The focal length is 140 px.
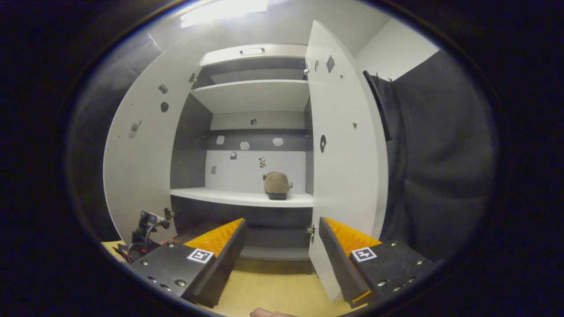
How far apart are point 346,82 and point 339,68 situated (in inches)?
1.68

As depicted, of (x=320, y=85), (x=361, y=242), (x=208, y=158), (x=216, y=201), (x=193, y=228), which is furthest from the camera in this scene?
(x=208, y=158)

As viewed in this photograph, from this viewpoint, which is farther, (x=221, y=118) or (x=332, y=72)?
(x=221, y=118)

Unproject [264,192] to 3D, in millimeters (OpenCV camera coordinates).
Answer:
(-87, 160, 641)

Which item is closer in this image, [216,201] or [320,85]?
[320,85]

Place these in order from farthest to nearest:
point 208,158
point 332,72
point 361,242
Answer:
1. point 208,158
2. point 332,72
3. point 361,242

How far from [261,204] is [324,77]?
0.396 m

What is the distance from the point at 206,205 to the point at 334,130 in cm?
67.6

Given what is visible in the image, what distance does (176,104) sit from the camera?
1.141 ft

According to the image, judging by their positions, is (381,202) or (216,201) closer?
(381,202)

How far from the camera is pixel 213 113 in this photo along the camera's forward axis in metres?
0.667

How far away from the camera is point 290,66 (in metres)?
0.501

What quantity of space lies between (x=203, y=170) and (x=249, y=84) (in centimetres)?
50.2

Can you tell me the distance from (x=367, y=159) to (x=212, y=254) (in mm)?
168

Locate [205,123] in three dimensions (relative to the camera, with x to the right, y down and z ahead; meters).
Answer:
(-0.389, -0.220, 0.611)

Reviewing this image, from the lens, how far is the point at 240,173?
2.142 feet

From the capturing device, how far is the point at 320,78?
284mm

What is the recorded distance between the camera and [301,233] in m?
0.510

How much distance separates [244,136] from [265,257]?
59.4cm

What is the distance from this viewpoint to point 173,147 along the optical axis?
1.269 feet

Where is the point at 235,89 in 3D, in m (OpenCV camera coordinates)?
(-0.184, -0.324, 0.464)

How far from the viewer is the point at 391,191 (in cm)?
72.2

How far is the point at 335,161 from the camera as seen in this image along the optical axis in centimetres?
22.9
